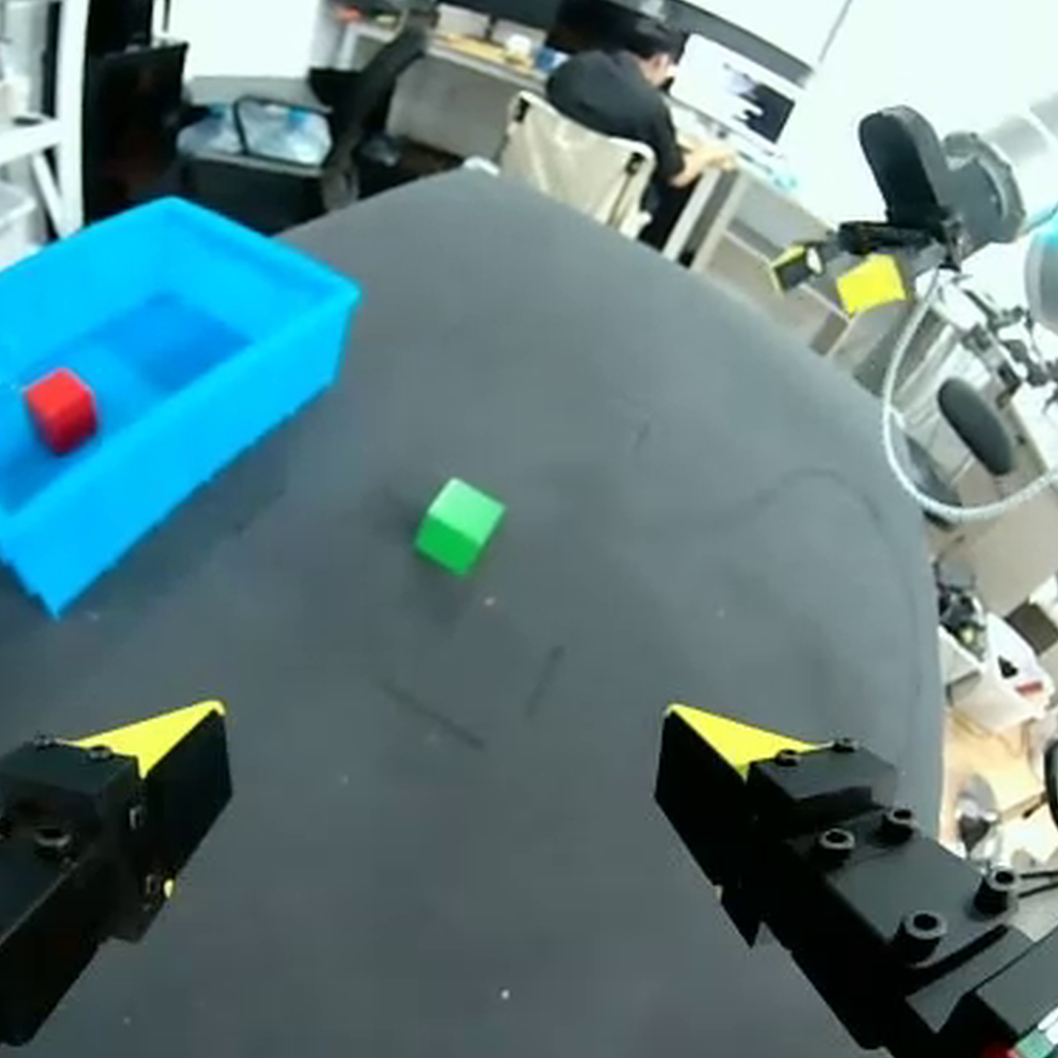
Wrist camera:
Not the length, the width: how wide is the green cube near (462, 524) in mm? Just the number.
33

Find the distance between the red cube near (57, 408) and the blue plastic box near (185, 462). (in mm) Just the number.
78

